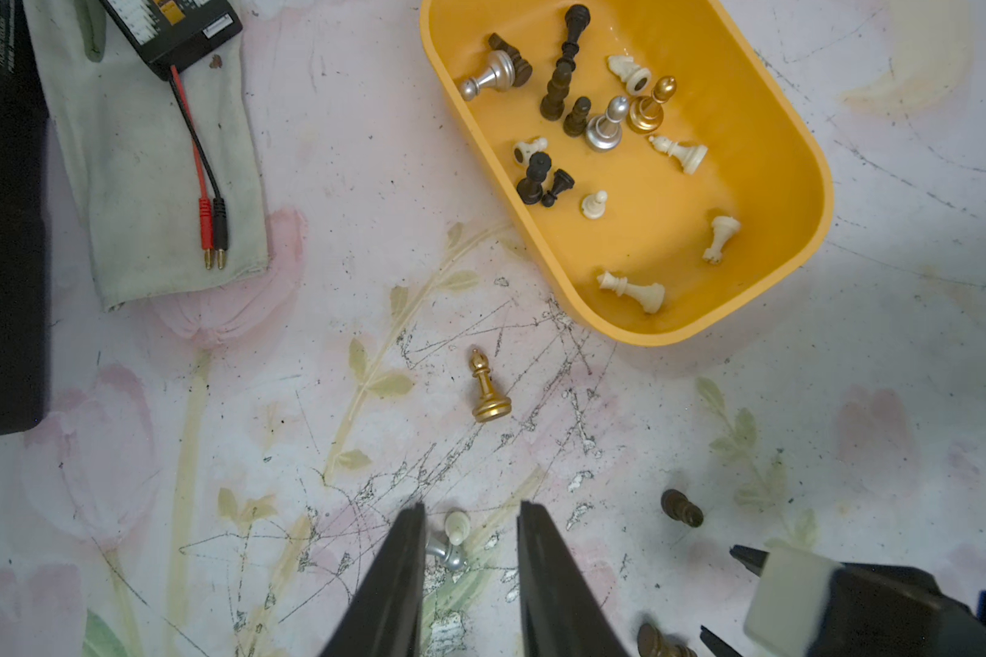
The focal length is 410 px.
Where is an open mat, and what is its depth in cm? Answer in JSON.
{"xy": [845, 449], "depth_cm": 26.6}
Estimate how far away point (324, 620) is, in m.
0.25
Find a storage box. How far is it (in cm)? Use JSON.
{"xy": [737, 57], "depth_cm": 23.9}
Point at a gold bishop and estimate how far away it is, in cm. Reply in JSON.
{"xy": [488, 389], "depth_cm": 25.6}
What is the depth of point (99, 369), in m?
0.27
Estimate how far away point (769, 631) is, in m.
0.12
